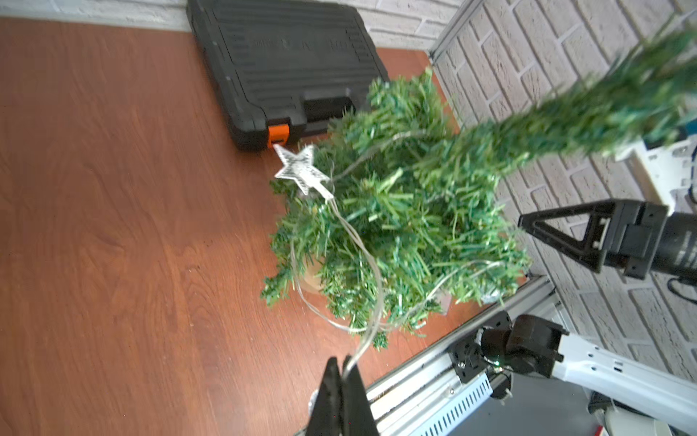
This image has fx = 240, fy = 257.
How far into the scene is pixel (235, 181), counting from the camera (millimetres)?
Looks like 430mm.
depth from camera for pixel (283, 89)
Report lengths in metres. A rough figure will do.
The camera is 0.43m from pixel (283, 89).
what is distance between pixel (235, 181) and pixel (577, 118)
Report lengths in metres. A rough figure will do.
Looks like 0.44m.
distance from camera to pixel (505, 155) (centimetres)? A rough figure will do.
It's 13cm away.
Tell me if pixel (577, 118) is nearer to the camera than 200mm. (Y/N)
Y.
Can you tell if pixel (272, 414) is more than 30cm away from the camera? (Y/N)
Y.
